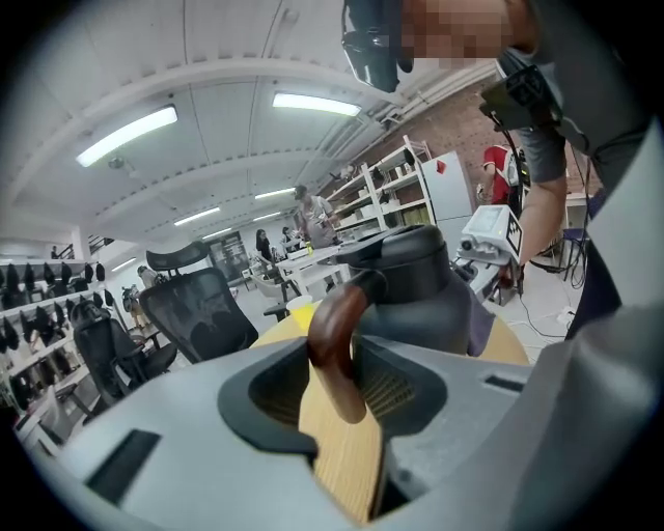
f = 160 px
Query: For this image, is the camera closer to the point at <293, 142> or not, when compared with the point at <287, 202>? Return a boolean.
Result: True
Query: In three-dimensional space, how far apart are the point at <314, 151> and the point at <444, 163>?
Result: 276 cm
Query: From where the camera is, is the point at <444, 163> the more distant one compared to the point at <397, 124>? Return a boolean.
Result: False
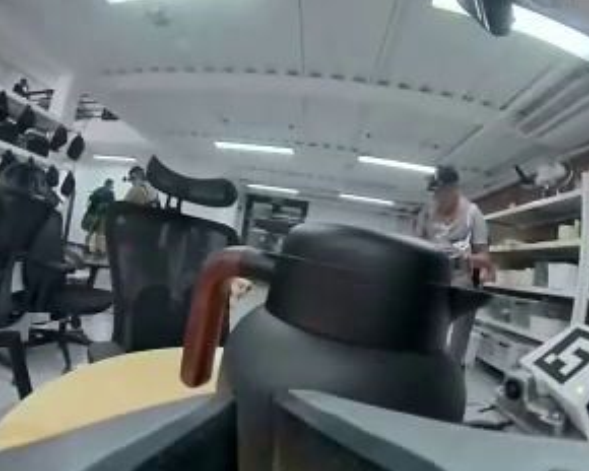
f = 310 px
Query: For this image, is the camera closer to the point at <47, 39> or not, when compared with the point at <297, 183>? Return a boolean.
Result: True
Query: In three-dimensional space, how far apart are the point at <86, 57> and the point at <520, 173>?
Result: 531 cm
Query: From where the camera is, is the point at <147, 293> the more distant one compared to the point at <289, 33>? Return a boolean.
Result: False
